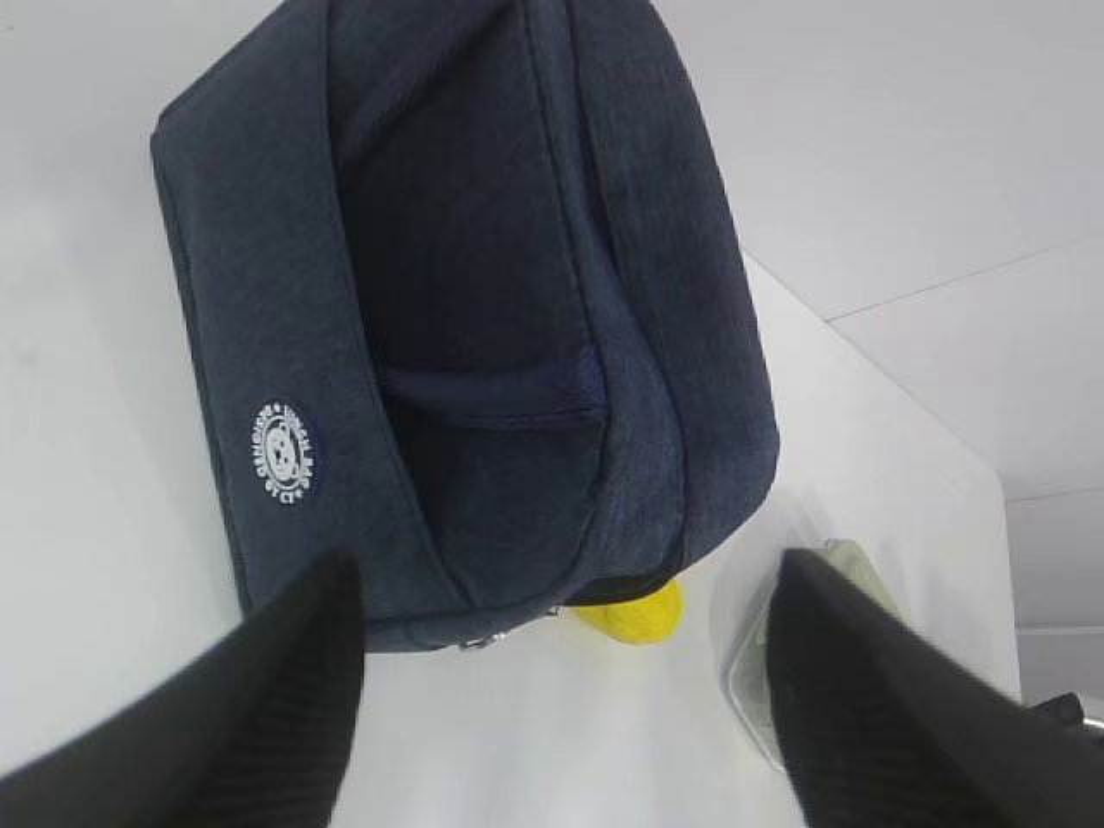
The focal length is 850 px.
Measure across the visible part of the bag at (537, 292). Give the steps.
Actual span: about 21.3 cm
Edges: (193, 361), (739, 252)
Span in the image = sqrt((739 - 193)^2 + (361 - 252)^2) = 557 px
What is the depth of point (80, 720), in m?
0.28
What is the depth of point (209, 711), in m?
0.08
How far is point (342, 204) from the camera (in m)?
0.26
